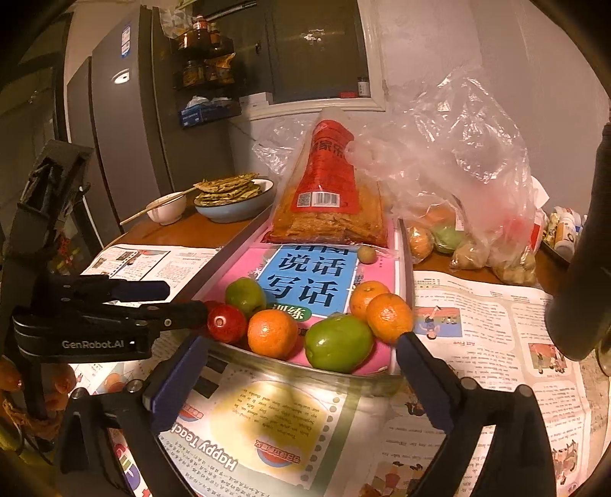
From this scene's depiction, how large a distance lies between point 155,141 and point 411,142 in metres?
0.96

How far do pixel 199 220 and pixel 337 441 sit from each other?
1.676ft

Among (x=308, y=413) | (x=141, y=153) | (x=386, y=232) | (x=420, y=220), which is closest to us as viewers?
(x=308, y=413)

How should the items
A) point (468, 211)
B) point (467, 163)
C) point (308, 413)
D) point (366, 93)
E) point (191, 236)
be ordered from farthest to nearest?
1. point (366, 93)
2. point (191, 236)
3. point (468, 211)
4. point (467, 163)
5. point (308, 413)

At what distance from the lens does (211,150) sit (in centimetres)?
109.1

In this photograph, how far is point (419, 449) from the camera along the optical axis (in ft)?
0.38

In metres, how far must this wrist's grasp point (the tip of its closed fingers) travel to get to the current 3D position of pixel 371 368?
0.08

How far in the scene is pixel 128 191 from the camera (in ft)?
2.81

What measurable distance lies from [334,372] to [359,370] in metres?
0.04

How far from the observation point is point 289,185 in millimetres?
365

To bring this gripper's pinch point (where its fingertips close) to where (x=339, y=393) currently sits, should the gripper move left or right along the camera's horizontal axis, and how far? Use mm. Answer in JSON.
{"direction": "right", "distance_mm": 28}

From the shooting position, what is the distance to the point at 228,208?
423mm

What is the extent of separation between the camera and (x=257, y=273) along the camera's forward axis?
29.2 cm

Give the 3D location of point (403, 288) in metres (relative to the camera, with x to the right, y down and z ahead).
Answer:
(0.106, 0.022, 0.230)

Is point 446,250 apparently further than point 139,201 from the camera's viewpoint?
No

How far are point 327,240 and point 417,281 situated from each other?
130 millimetres

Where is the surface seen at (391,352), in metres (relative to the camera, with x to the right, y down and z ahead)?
(0.074, 0.071, 0.177)

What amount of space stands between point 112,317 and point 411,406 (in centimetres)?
21.1

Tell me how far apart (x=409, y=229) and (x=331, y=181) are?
12.7cm

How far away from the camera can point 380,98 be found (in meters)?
0.95

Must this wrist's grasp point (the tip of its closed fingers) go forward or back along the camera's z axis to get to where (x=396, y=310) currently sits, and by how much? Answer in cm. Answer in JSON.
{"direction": "forward", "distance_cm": 2.5}

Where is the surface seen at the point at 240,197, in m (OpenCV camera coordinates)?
(-0.133, -0.148, 0.470)

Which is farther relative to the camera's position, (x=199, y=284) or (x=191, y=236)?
(x=191, y=236)

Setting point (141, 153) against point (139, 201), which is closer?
point (141, 153)

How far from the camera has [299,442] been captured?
0.14 metres

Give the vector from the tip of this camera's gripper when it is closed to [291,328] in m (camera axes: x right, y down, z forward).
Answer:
(-0.010, 0.010, 0.047)

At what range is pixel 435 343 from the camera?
18.8 cm
